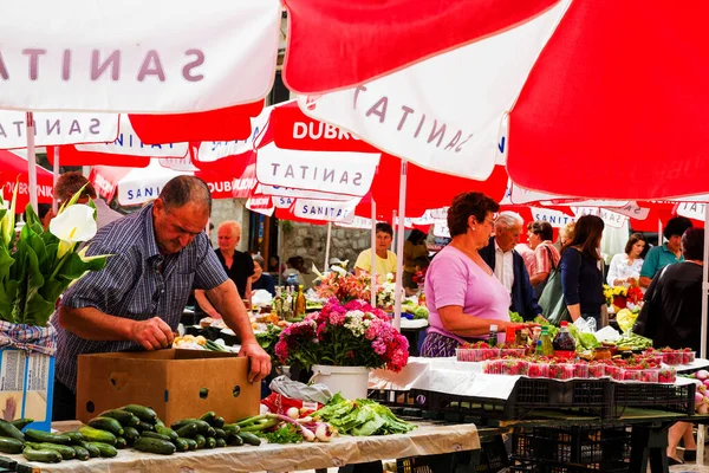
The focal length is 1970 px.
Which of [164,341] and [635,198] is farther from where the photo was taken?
[635,198]

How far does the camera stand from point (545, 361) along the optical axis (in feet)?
32.7

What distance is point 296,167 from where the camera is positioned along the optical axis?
68.2 ft

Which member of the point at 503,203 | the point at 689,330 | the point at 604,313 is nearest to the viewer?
the point at 689,330

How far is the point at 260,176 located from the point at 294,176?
0.47 meters

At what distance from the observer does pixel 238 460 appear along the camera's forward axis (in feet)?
23.8

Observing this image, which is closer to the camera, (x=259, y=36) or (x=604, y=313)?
(x=259, y=36)

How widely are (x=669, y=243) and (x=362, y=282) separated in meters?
4.73

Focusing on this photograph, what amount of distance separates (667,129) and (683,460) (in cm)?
839

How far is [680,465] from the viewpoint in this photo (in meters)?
14.5

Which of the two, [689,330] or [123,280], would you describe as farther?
[689,330]

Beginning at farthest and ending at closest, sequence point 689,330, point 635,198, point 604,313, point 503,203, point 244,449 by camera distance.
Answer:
point 503,203
point 604,313
point 689,330
point 635,198
point 244,449

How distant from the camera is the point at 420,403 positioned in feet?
33.6

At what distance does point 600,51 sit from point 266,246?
46.5 m

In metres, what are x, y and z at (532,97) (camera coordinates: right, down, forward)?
(0.90, -0.70, 10.00)

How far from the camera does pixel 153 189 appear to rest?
27350mm

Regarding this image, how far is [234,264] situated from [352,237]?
33830mm

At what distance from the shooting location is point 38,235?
717cm

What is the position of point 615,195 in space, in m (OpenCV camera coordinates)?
(1.28, -0.20, 9.66)

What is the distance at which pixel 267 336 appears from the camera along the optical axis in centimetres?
1320

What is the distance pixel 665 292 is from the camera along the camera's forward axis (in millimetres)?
16539

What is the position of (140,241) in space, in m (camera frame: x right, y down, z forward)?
(-0.93, 0.02, 8.58)

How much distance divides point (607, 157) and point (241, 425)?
2715 millimetres
